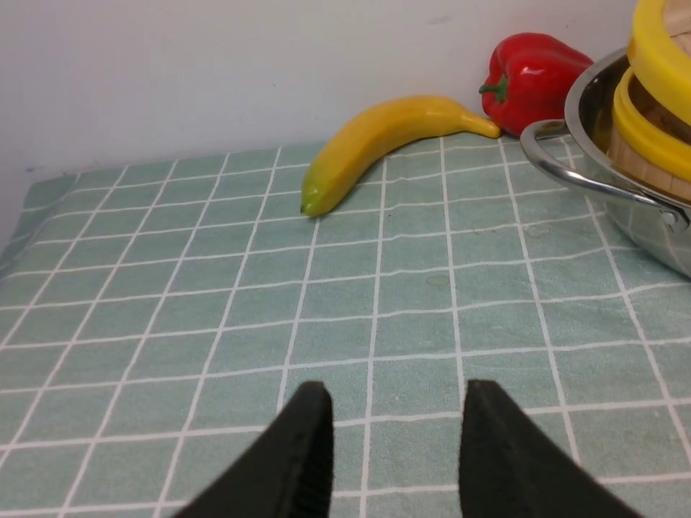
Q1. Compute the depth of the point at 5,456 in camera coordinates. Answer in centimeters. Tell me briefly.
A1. Estimated at 34 cm.

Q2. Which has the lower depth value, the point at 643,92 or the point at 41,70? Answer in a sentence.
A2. Pretty sure it's the point at 643,92.

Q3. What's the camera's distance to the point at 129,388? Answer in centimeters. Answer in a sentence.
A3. The camera is 36 cm from the point at 129,388.

